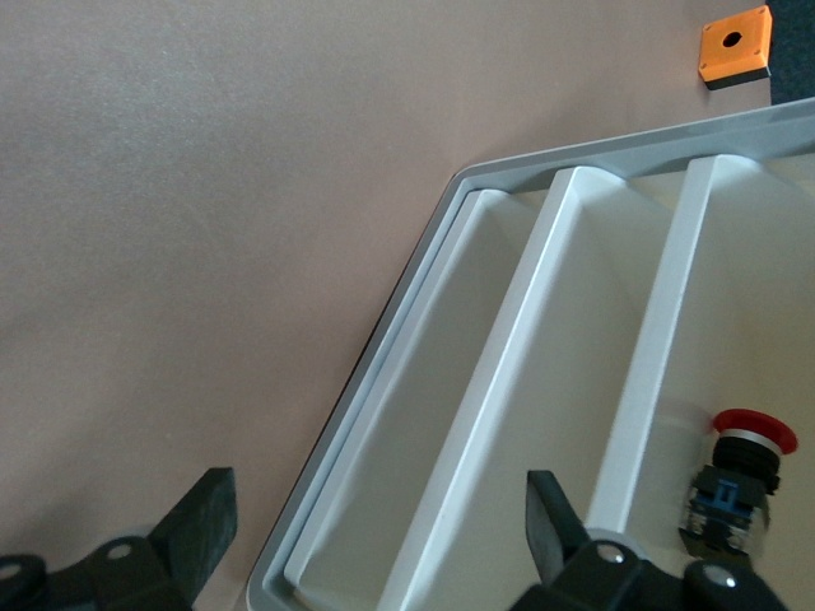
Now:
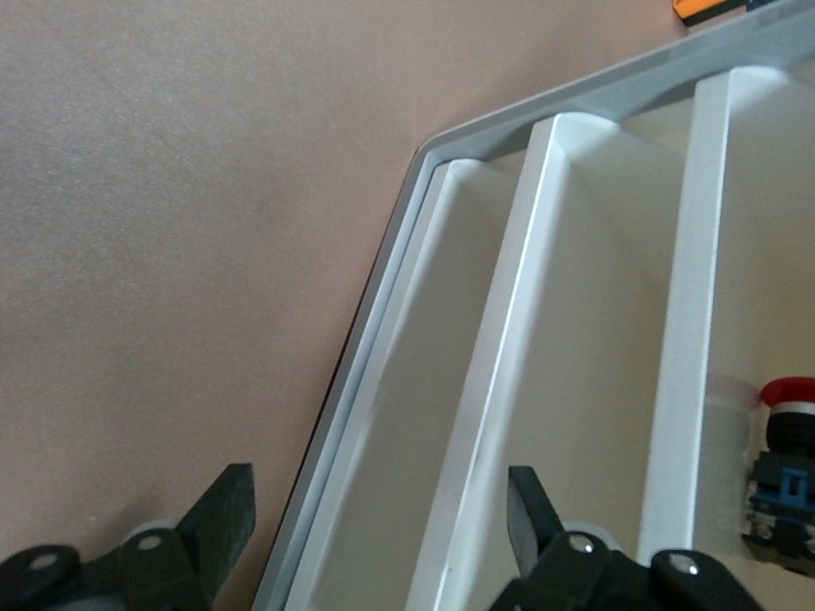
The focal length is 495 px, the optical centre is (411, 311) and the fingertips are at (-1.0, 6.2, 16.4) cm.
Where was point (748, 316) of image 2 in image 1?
[712, 355]
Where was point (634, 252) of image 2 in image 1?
[625, 290]
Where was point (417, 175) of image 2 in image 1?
[451, 197]
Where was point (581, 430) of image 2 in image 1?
[559, 429]
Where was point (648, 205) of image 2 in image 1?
[642, 251]
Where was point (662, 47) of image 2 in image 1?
[668, 127]
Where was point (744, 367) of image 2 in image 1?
[701, 396]
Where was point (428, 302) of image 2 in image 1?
[447, 307]
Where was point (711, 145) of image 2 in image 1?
[692, 213]
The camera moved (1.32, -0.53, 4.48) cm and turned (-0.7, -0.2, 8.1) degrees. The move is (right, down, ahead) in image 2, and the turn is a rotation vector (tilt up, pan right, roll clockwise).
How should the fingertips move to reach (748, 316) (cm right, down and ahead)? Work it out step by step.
In image 1: (712, 355)
Lens distortion: small
Without the rotation = (712, 355) rotated by (0.7, 0.2, -8.1) degrees = (717, 306)
Parallax in x = 717 - 748 = -31 px
Pixels from centre = 717 - 411 = 306 px
Depth = (focal length * move right - pixels from centre * move ahead) / parallax = (495 * 1.32 - 306 * 4.48) / (-31) = (653.4 - 1370.88) / (-31) = -717.48 / (-31) = 23.1 cm
Right of the camera: about 15.9 cm
Down from the camera: about 0.2 cm
Offset = (right, down, depth) - fingertips = (15.9, 0.2, 23.1) - (-1.0, 6.2, 16.4) = (16.9, -6.0, 6.7) cm
Is that point where the fingertips would close? no
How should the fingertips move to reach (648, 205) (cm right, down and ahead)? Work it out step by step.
In image 1: (642, 251)
Lens distortion: small
Without the rotation = (642, 251) rotated by (0.7, 0.2, -8.1) degrees = (633, 213)
Parallax in x = 633 - 648 = -15 px
Pixels from centre = 633 - 411 = 222 px
Depth = (focal length * move right - pixels from centre * move ahead) / parallax = (495 * 1.32 - 222 * 4.48) / (-15) = (653.4 - 994.56) / (-15) = -341.16 / (-15) = 22.7 cm
Right of the camera = (x - centre x) * depth / focal length = (648 - 411) * 22.7 / 495 = 10.9 cm
Down from the camera = (y - centre y) * depth / focal length = (205 - 311) * 22.7 / 495 = -4.9 cm
Offset = (right, down, depth) - fingertips = (10.9, -4.9, 22.7) - (-1.0, 6.2, 16.4) = (11.9, -11.1, 6.3) cm
Is that point where the fingertips would close? no
